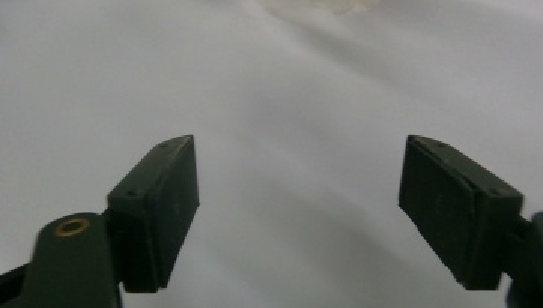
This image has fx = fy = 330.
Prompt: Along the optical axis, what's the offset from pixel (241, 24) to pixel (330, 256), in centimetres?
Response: -7.2 cm.

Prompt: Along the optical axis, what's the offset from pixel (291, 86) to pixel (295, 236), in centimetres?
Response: -3.9 cm.

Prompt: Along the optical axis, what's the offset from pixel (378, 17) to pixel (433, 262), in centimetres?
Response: -6.7 cm.

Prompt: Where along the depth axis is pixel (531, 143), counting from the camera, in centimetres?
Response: 13.6 cm.

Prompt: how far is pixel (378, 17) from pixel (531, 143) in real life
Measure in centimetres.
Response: 10.1 cm.

